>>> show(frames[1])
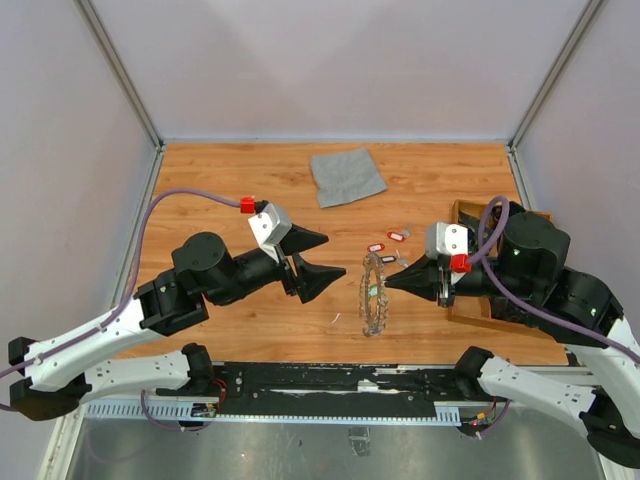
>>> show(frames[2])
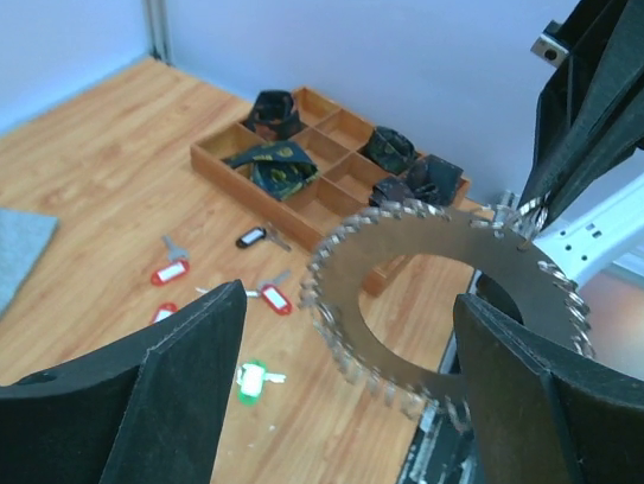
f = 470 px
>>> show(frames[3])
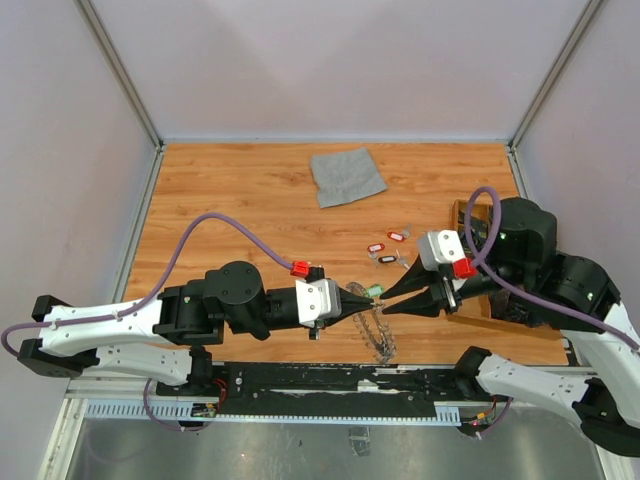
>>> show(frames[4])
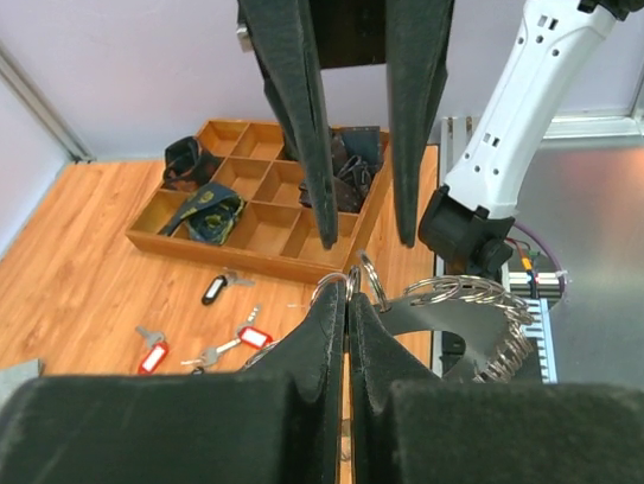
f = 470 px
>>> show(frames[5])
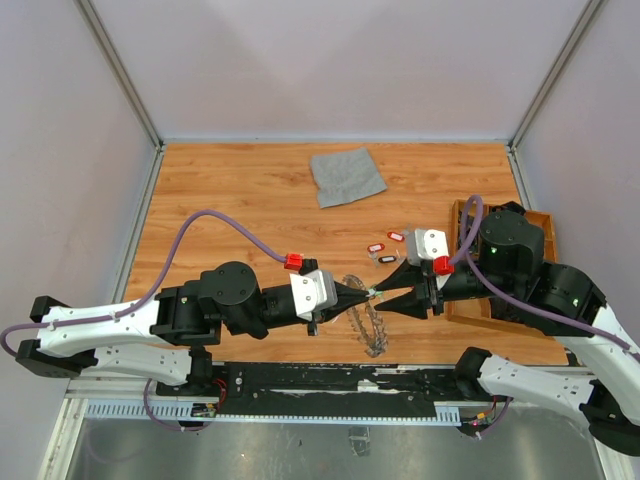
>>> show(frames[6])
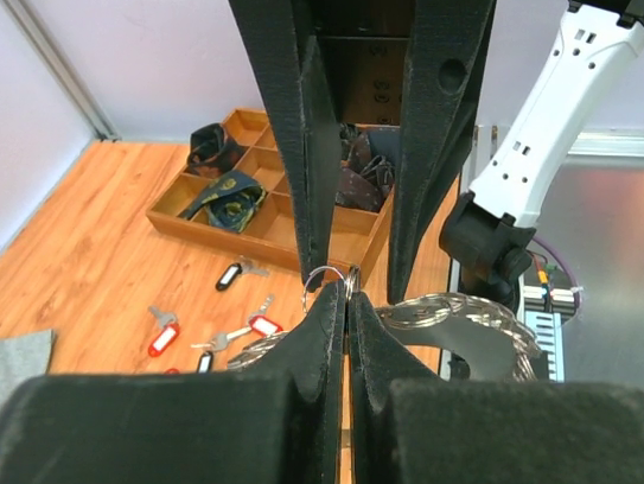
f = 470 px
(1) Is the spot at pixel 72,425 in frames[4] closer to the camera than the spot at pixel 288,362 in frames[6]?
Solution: Yes
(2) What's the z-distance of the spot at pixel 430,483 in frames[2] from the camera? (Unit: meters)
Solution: 0.468
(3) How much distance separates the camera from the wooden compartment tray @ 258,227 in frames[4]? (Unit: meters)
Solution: 0.696
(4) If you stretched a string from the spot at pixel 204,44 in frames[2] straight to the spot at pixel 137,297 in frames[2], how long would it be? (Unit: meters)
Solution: 0.551
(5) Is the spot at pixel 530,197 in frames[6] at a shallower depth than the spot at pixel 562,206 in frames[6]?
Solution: Yes
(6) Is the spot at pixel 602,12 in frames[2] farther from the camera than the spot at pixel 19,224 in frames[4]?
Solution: No
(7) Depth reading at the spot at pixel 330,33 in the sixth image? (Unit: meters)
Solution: 0.144
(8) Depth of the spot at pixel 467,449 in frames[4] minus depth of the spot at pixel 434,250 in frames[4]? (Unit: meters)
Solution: -0.447
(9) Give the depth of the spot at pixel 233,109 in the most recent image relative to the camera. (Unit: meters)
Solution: 0.829
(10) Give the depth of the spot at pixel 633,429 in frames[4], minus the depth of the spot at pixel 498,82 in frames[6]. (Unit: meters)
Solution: -0.650
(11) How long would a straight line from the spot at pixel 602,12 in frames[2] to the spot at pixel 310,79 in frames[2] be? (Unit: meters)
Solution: 0.692
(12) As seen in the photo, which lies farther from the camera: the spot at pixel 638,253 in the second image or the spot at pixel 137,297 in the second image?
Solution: spot at pixel 638,253 in the second image
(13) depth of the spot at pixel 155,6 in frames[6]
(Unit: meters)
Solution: 0.727
